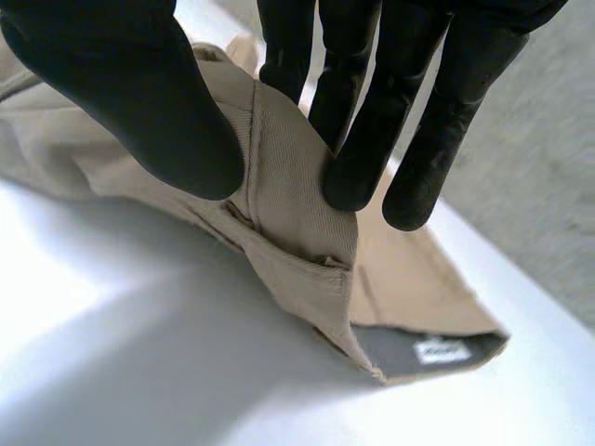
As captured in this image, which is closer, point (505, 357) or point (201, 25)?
point (505, 357)

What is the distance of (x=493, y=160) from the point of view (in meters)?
0.62

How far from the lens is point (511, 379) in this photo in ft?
1.22

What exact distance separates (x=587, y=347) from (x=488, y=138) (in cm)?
35.4

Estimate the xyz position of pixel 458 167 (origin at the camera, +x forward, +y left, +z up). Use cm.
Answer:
(65.0, -29.3, 9.3)

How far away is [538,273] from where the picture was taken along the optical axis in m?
0.62

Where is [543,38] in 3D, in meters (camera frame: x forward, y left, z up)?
(0.546, -0.375, 0.273)

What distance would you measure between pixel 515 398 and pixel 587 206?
0.38 metres

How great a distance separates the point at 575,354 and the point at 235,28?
2.710 ft

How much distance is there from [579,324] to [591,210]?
0.632 ft

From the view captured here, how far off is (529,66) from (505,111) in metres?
0.07

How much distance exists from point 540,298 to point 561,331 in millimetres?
62

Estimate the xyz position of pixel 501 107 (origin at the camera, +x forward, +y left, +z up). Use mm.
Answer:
(595, -340, 185)

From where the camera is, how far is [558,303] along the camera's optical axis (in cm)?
61.6

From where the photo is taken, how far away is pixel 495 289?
51.5cm

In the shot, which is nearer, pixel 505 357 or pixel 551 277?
pixel 505 357

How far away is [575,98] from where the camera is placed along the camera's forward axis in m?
0.54

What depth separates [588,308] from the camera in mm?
599

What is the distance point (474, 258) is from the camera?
1.821 ft

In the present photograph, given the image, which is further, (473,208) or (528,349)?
(473,208)

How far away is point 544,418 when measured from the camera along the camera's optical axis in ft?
1.16
